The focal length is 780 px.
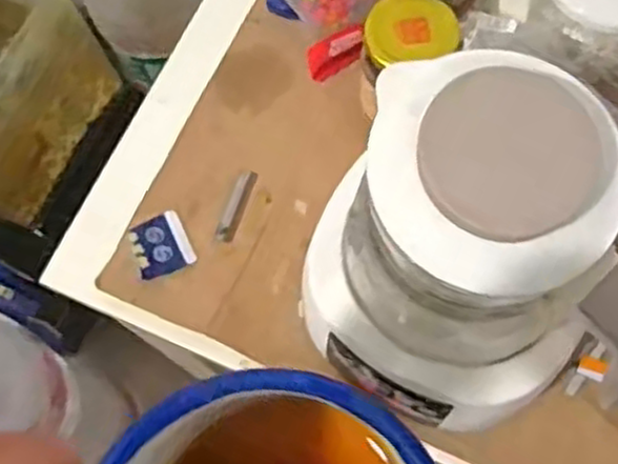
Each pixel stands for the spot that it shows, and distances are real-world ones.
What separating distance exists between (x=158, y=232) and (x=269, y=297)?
0.092 meters

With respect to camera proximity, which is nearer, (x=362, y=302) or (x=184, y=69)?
(x=362, y=302)

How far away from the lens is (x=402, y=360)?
43.7 cm

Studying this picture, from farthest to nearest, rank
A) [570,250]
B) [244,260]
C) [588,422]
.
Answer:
[244,260], [588,422], [570,250]

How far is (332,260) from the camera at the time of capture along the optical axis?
0.447m

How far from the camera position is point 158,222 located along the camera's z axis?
1.831 ft

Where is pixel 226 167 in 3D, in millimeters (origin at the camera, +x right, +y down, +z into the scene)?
(-59, -46, 566)

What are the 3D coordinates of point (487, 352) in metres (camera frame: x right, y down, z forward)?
(0.098, 0.067, 0.425)

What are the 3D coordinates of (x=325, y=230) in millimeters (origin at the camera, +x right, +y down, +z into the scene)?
(10, -1, 455)

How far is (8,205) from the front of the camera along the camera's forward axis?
1.001 metres

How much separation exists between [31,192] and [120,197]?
490 millimetres

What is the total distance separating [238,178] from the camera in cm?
56.5

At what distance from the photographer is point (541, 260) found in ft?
1.061

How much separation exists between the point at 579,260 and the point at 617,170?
0.044 meters

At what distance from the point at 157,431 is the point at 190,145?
42.8 centimetres

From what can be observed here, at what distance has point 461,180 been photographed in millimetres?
317

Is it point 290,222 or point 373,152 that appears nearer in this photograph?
point 373,152

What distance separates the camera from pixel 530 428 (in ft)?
1.660

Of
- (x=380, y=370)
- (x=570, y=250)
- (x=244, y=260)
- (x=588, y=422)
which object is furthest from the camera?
(x=244, y=260)

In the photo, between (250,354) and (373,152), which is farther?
(250,354)

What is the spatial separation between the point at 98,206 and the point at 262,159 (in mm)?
121

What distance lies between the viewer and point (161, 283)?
542 mm

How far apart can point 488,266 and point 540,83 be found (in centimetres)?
8.0
